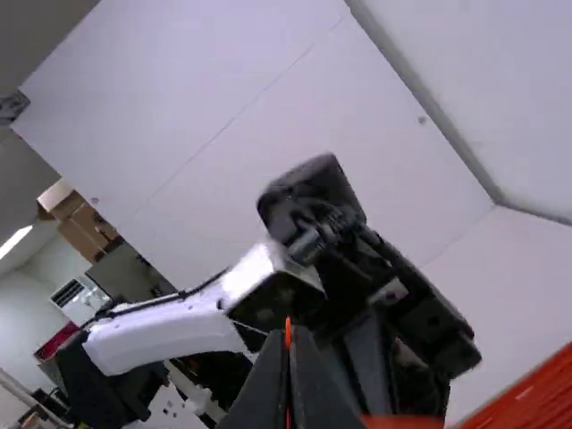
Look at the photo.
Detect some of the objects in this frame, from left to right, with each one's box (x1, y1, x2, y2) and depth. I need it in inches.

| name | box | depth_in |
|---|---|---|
| cardboard box | [38, 181, 118, 264] | 103.6 |
| white air conditioner | [50, 275, 111, 326] | 198.2 |

